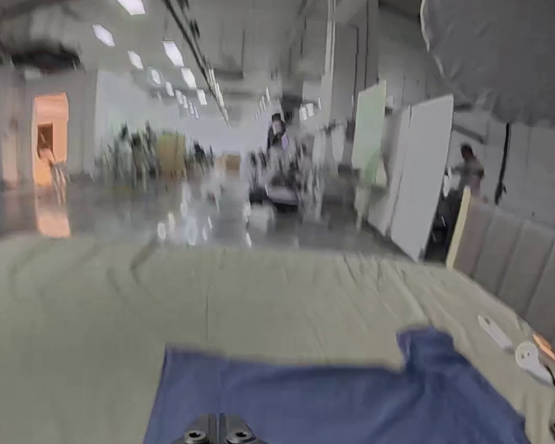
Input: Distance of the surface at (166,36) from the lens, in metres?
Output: around 6.115 m
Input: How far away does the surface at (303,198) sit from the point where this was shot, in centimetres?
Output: around 423.5 cm
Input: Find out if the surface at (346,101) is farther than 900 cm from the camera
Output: no
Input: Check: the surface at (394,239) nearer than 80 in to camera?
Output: no
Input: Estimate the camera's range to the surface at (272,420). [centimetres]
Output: around 31.5 cm
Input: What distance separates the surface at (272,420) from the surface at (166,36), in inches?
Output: around 314.2 in
